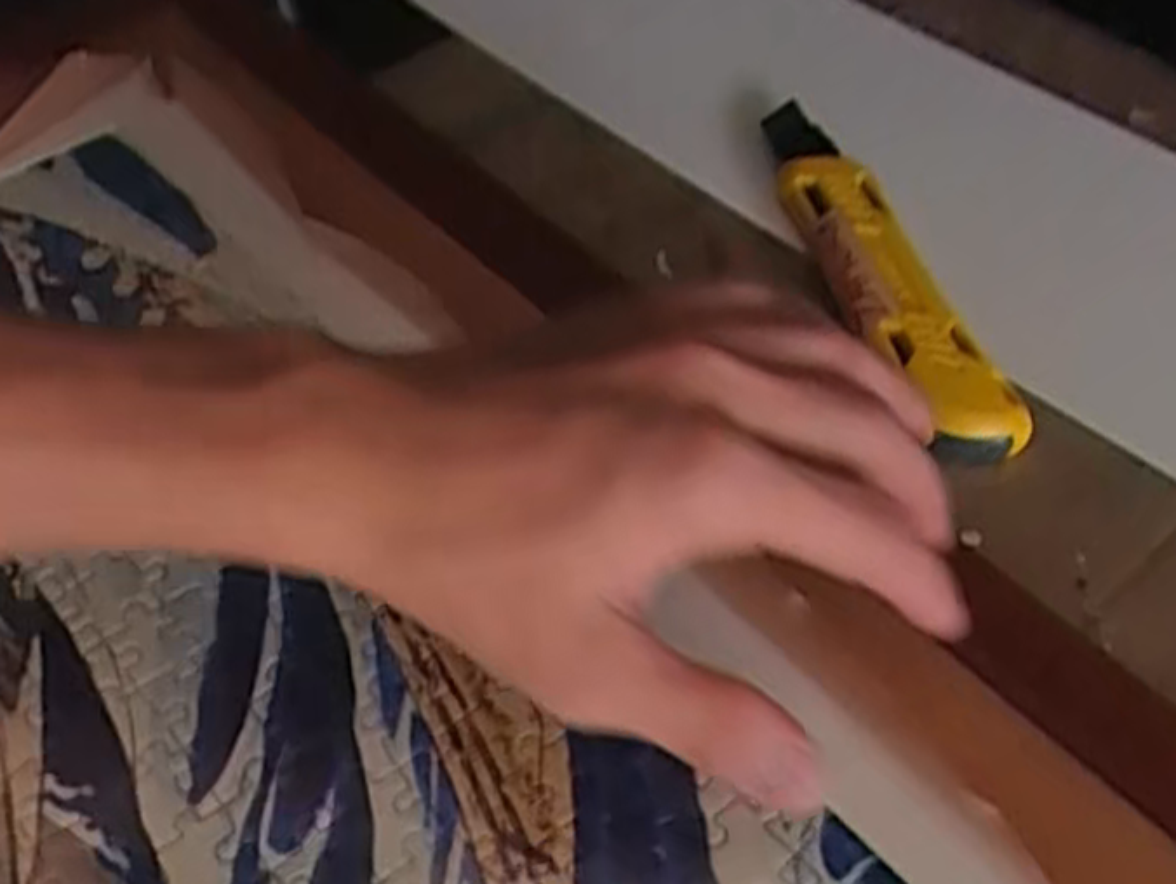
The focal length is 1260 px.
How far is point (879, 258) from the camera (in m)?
0.398
